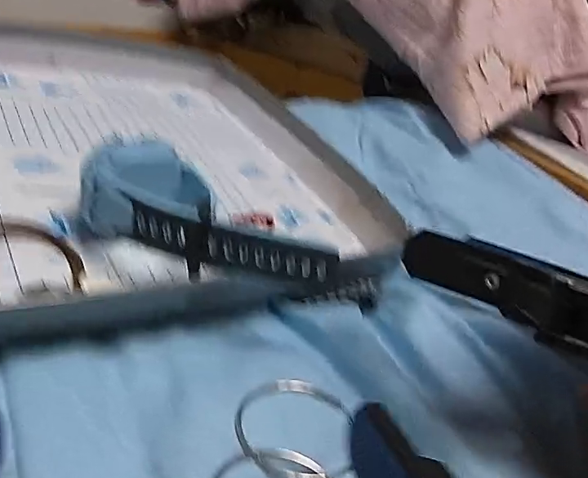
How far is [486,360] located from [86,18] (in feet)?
3.54

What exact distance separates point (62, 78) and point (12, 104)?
0.07 m

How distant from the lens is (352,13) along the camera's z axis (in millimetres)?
636

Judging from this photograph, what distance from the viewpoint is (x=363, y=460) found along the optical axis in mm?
105

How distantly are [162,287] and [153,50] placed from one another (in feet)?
0.96

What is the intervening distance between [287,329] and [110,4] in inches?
40.91

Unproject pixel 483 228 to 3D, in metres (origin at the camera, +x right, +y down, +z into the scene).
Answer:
(0.139, -0.009, 0.349)

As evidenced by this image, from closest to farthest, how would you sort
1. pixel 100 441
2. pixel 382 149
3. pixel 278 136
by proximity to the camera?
1. pixel 100 441
2. pixel 278 136
3. pixel 382 149

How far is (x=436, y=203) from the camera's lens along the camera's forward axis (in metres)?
0.37

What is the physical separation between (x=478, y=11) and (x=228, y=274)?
1.568 feet

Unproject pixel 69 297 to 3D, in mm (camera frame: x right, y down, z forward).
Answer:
(-73, 19, 152)

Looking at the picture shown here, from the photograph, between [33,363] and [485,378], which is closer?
[33,363]

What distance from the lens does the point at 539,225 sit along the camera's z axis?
1.210ft

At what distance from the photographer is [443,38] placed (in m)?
0.52

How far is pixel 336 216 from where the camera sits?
35.2 centimetres

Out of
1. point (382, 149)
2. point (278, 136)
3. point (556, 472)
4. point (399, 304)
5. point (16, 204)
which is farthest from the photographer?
point (382, 149)

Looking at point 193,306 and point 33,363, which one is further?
point 193,306

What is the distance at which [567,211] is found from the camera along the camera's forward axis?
41.1 centimetres

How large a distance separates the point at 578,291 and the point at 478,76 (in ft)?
1.37

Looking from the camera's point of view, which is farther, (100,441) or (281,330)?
(281,330)

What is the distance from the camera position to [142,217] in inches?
7.34

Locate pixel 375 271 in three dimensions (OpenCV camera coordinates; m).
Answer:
(0.046, 0.018, 0.283)

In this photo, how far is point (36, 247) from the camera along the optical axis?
0.626 ft
